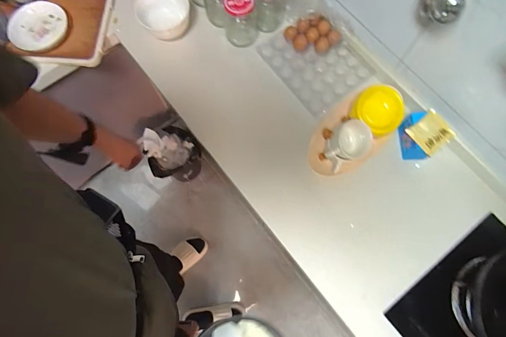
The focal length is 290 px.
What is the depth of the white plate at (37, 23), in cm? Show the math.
Endpoints: (6, 27), (68, 27)
Physical size ≈ 18.9 cm
Size in pixels = 68 - 6 = 62 px
Distance = focal length * physical size / size in pixels = 290 * 18.9 / 62 = 88.4 cm
